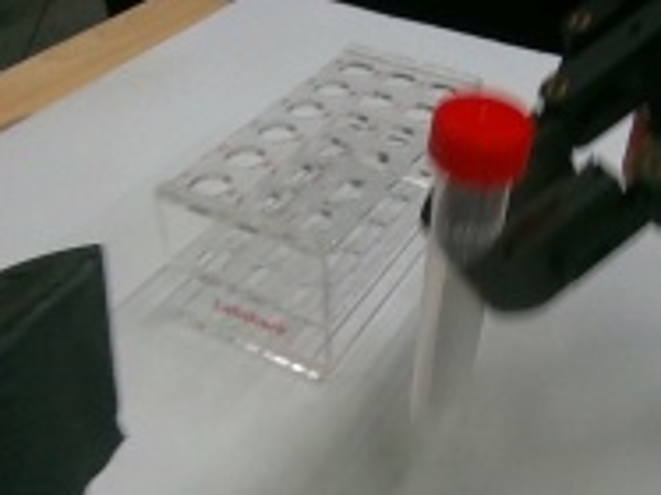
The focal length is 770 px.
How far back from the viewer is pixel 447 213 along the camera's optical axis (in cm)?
16.7

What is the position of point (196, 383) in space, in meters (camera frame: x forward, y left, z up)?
(0.326, 0.056, -0.057)

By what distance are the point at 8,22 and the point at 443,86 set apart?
198.3cm

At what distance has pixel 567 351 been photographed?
335mm

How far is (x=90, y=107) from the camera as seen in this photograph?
505mm

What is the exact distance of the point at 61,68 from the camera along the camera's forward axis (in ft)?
1.930

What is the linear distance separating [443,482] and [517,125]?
0.561 ft

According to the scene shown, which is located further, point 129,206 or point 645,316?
point 129,206

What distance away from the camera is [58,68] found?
0.588m

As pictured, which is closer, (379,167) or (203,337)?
(379,167)

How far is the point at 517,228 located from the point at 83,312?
10.7 centimetres

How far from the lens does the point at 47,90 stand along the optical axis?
0.562m

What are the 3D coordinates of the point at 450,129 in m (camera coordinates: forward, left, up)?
(0.157, -0.025, 0.024)

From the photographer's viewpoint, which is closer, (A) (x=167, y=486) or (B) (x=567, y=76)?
(B) (x=567, y=76)

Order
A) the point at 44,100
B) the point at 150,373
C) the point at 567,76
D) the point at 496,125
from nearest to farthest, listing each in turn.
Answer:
the point at 496,125, the point at 567,76, the point at 150,373, the point at 44,100

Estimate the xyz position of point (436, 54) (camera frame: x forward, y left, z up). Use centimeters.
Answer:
(56.1, -7.9, 14.2)

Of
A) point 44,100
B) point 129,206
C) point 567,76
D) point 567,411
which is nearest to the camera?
point 567,76

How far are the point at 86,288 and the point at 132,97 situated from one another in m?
0.450

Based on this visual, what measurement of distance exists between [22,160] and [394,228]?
22.2 cm

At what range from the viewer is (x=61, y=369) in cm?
8.5

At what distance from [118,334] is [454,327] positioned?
20.6 centimetres

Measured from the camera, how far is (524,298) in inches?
6.77

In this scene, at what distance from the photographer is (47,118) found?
1.622 feet
